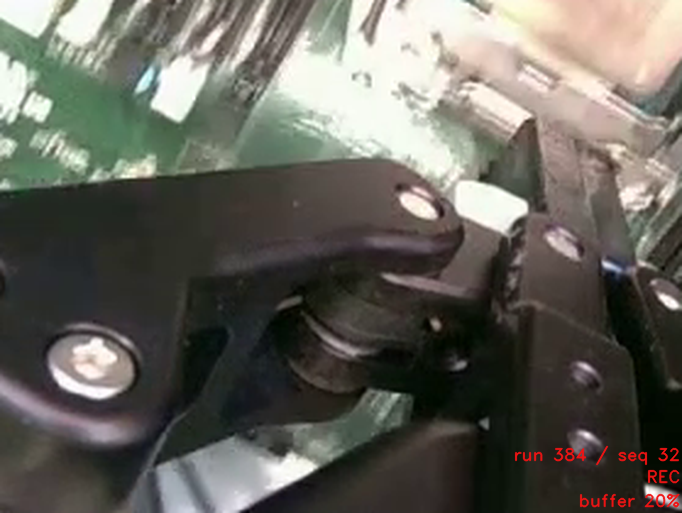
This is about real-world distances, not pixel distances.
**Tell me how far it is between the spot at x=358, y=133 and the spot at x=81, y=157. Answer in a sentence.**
As the crow flies, the spot at x=358, y=133 to the spot at x=81, y=157 is 6.1 cm.

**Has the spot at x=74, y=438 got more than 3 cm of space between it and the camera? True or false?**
true

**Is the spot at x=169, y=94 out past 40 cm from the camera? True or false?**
false

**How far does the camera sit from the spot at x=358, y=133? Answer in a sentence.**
The spot at x=358, y=133 lies at roughly 20.8 cm from the camera.

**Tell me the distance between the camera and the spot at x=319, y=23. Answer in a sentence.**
In this image, the depth of the spot at x=319, y=23 is roughly 19.6 cm.

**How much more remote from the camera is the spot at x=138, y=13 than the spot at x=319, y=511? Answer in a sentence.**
The front-to-back separation from the spot at x=319, y=511 back to the spot at x=138, y=13 is 11.9 cm.

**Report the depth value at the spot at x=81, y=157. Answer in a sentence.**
The distance from the camera to the spot at x=81, y=157 comes out to 22.1 cm.

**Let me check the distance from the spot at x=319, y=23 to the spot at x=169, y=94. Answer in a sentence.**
The 3D distance between the spot at x=319, y=23 and the spot at x=169, y=94 comes to 3.3 cm.

